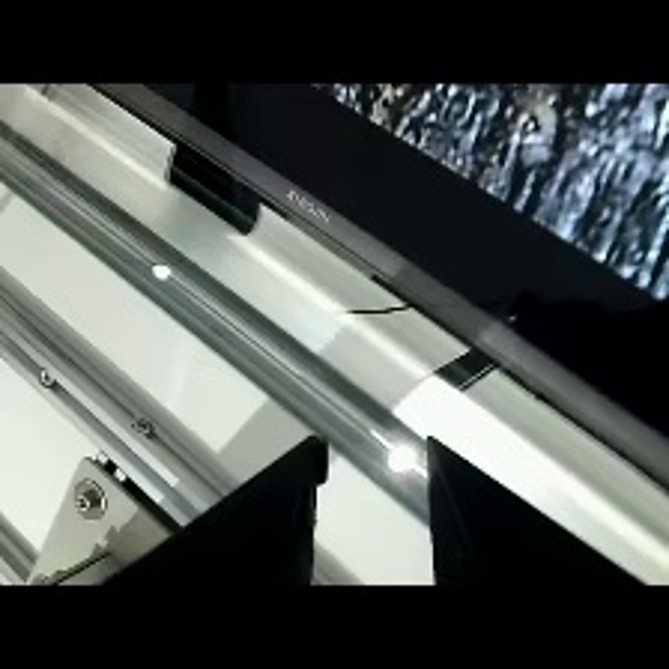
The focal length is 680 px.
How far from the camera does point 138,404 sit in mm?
339

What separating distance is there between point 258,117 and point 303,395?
0.121 m

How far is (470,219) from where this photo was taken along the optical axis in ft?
0.854

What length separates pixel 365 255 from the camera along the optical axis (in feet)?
0.925

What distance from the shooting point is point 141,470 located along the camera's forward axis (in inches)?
12.79

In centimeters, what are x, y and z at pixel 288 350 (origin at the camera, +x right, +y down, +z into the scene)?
(-0.2, -0.9, 30.5)

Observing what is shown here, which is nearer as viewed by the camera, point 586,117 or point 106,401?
point 586,117

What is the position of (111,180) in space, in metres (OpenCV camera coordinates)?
(-0.087, -0.093, 0.332)

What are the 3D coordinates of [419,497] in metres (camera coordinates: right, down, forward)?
(0.054, 0.053, 0.288)

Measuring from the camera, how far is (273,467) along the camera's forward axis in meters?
0.146

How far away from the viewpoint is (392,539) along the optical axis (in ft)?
0.969

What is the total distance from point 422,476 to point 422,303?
7.2 cm

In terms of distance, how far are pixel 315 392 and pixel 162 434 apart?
0.268 ft

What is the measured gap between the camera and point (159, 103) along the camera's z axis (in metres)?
0.310

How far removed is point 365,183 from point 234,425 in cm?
12.3

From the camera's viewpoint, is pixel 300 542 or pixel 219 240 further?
pixel 219 240

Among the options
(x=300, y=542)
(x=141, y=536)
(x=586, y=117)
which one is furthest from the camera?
(x=141, y=536)

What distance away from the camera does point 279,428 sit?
1.014 ft

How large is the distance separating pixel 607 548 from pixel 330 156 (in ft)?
0.618

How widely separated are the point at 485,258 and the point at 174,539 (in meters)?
0.188

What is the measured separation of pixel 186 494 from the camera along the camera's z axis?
0.315 meters

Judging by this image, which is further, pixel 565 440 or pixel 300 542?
pixel 565 440

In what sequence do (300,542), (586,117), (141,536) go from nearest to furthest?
(300,542) → (586,117) → (141,536)
